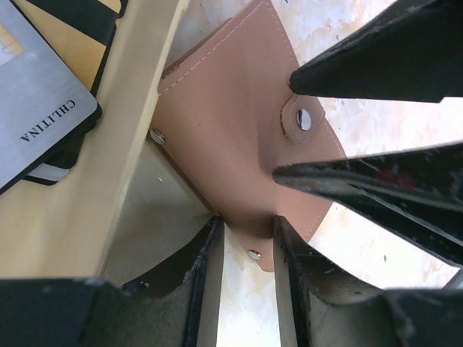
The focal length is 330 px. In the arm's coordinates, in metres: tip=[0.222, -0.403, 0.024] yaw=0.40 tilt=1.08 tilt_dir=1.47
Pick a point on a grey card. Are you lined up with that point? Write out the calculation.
Grey card: at (8, 100)
Spot straight below the gripper: (246, 222)
Error right in the image ~ -0.091 m
Error up in the image ~ 0.039 m
Image right, in the arm's axes = (cos(yaw), sin(yaw)) = (cos(0.40), sin(0.40)) = (0.921, 0.389)
Image up, in the arm's axes = (-sin(yaw), cos(yaw)) = (-0.389, 0.921)
Move = error right * image right + error up * image up = -0.091 * (0.921, 0.389) + 0.039 * (-0.389, 0.921) = (-0.099, 0.001) m
New position = tip + move = (0.222, -0.403) + (-0.099, 0.001) = (0.123, -0.402) m
Length of the move = sqrt((-0.099)**2 + 0.001**2) = 0.099 m
Lined up (within 0.02 m)? 0.099 >= 0.02, so no
